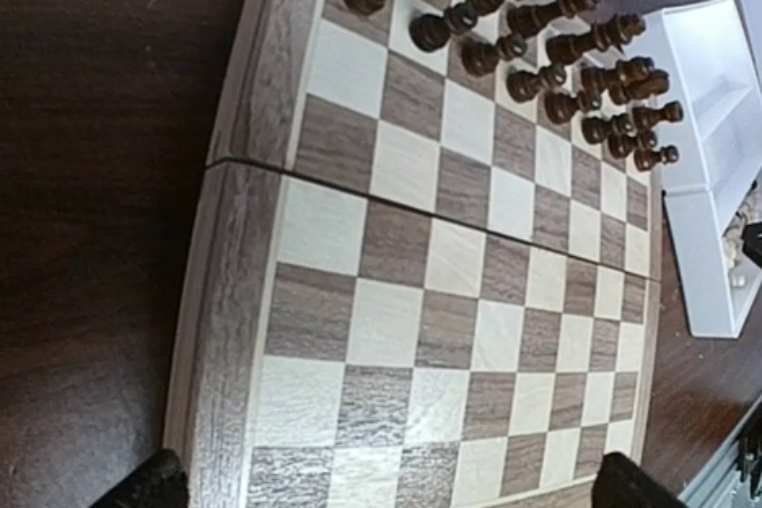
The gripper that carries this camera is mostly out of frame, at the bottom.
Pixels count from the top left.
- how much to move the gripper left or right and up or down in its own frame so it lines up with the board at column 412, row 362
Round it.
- 1 centimetre right, 5 centimetres down.
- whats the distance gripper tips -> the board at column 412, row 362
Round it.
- 11 centimetres.
